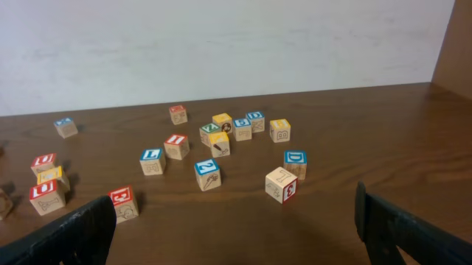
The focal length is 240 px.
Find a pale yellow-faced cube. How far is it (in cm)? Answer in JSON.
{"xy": [279, 124], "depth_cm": 43.9}
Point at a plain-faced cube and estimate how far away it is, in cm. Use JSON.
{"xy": [281, 179], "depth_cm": 31.4}
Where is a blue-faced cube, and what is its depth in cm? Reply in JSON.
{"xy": [153, 157], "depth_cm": 37.3}
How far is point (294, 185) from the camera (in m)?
0.32
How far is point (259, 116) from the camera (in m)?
0.47
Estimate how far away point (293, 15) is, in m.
0.55
